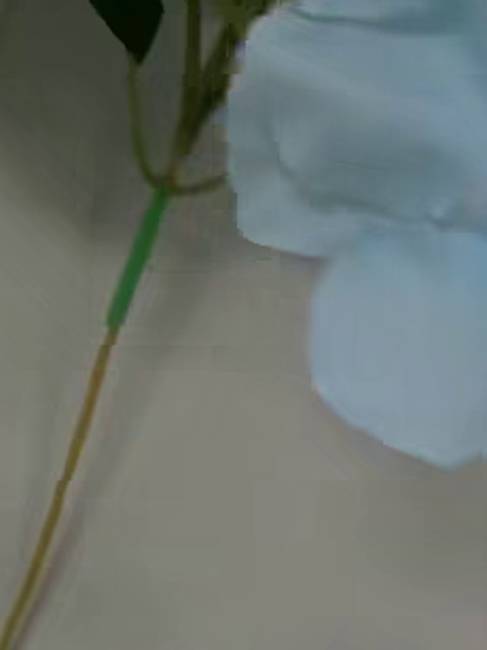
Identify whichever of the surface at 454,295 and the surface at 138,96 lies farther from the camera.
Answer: The surface at 138,96 is more distant.
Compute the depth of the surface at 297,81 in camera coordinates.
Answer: It's about 9.8 centimetres away.
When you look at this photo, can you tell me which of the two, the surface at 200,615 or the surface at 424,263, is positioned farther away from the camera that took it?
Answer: I'd go with the surface at 200,615.
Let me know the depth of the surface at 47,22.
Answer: Estimated at 18.5 centimetres.
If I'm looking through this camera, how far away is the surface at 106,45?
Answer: 18.5 centimetres from the camera.
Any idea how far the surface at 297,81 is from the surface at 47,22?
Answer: About 10.8 centimetres, straight-line.
